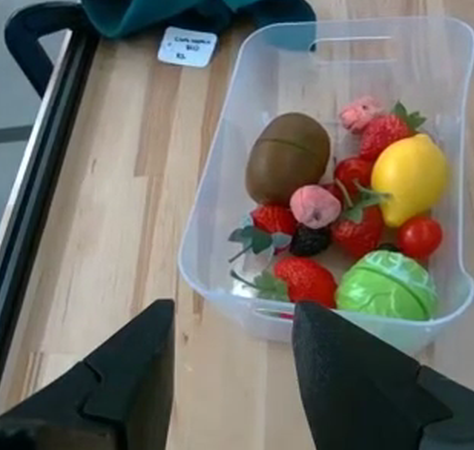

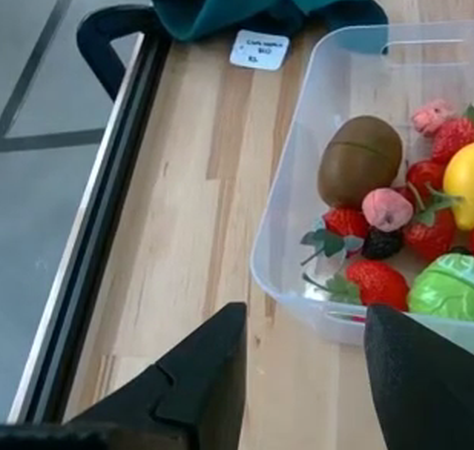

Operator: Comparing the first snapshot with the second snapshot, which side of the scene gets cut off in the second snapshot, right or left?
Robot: right
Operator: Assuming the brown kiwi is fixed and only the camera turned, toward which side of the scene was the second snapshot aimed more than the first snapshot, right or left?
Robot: left
